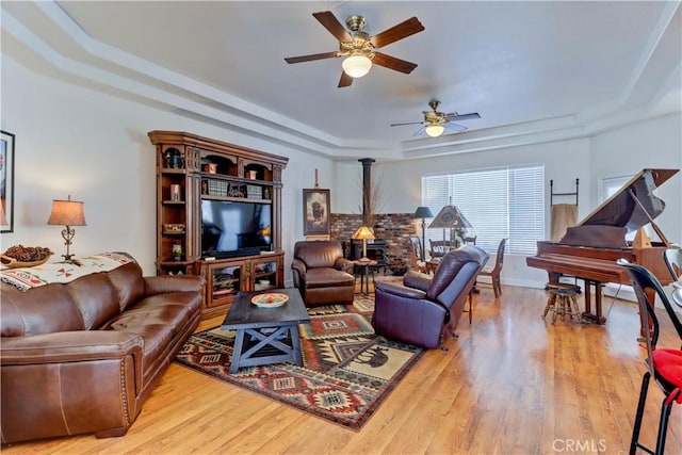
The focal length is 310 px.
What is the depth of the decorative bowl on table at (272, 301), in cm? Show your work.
Opposite edges: (250, 300), (288, 300)
Physical span: about 37.5 cm
Span in pixels = 288 - 250 = 38 px
Depth = focal length * physical span / span in pixels = 310 * 37.5 / 38 = 305.9 cm
